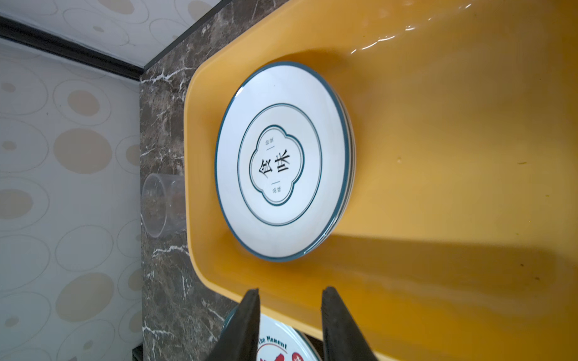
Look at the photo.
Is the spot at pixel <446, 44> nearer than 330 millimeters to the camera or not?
Yep

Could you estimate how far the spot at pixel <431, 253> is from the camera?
About 172 millimeters

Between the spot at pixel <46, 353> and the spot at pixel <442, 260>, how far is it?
About 783 millimeters

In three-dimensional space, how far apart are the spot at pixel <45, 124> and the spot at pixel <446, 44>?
About 738 millimeters

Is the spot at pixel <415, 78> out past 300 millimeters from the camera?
Nope

